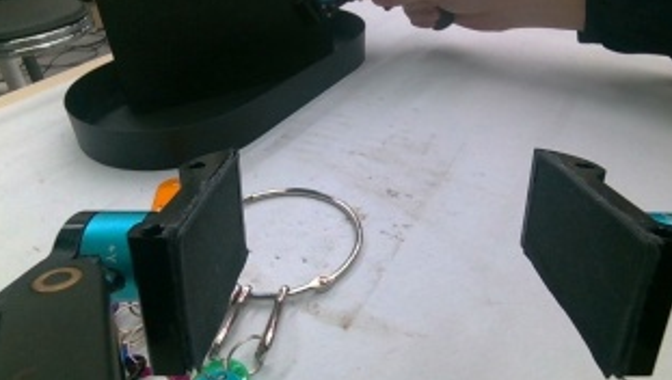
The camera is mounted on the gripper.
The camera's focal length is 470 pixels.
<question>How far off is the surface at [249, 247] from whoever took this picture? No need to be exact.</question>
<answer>That's 10 in.</answer>
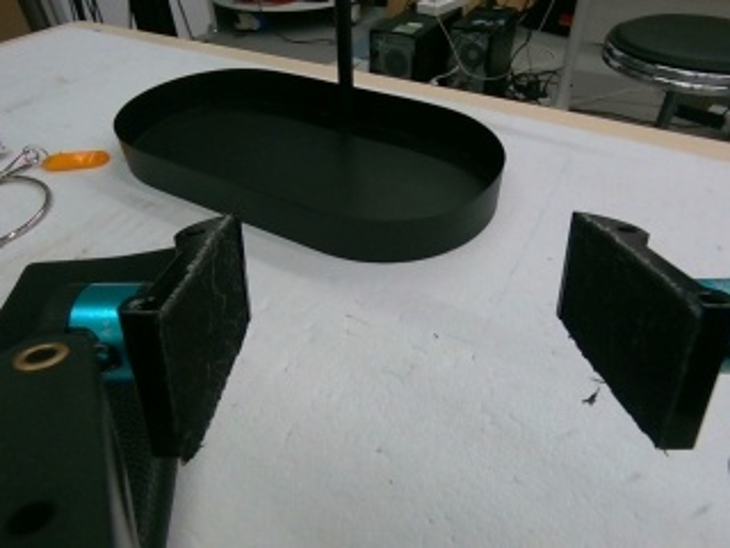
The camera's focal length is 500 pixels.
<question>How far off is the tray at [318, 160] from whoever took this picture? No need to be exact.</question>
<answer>That's 15 in.</answer>
